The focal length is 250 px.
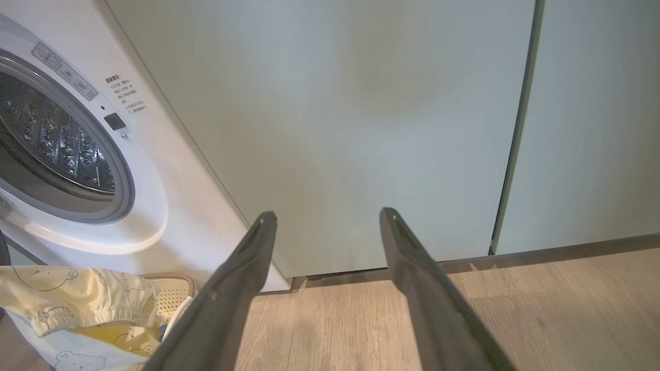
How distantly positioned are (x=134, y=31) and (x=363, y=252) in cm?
45.6

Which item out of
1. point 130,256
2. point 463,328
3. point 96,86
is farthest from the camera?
point 130,256

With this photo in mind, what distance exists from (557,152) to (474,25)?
22.0cm

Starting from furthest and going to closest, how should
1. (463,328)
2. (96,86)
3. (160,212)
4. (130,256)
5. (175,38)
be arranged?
(130,256)
(160,212)
(96,86)
(175,38)
(463,328)

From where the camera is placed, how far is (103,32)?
0.252 meters

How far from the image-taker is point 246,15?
24.3 centimetres

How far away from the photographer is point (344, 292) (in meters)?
0.580

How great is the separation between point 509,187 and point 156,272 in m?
0.722

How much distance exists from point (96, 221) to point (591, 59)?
2.741 ft

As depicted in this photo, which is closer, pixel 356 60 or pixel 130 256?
pixel 356 60

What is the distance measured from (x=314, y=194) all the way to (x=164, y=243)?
1.105ft

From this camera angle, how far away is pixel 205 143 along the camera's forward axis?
33.9 centimetres

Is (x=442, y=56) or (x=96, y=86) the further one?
(x=96, y=86)

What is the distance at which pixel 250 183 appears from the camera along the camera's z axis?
381 millimetres

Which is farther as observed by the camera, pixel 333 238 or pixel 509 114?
pixel 333 238

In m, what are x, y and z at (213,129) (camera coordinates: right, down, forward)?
(-0.151, -0.076, 0.324)

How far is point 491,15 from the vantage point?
238 mm

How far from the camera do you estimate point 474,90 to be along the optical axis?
0.934 feet

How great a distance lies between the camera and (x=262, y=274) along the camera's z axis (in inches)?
3.37

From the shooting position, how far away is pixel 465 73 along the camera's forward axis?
273mm

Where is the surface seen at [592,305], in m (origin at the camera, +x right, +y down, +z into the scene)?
(0.488, 0.218, 0.434)

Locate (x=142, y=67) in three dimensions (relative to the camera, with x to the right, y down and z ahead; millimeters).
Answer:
(-214, -139, 278)

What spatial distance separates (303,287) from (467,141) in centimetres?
48.9
